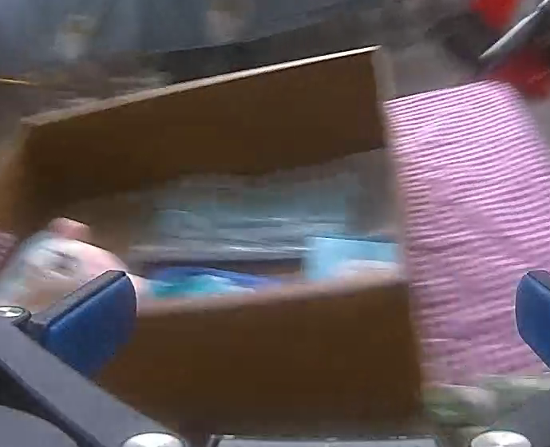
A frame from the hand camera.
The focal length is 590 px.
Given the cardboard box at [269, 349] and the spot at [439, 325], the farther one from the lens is the spot at [439, 325].
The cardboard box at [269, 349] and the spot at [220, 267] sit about 0.169 m from each other.
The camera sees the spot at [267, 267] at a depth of 0.438 m.
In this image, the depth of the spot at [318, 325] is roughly 0.284 m.
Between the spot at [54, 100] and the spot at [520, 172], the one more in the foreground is the spot at [520, 172].
